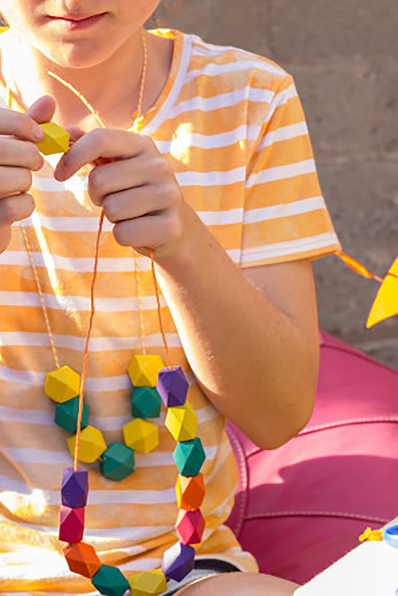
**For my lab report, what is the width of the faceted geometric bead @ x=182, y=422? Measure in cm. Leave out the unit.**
2.1

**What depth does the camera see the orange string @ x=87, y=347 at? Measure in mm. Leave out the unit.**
963

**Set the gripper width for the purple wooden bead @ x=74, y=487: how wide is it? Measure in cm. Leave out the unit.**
1.6

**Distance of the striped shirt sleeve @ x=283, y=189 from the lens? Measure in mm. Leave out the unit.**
1115

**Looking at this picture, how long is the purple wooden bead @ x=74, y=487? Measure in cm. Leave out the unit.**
2.5

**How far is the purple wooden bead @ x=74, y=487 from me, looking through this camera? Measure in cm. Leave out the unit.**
93.0

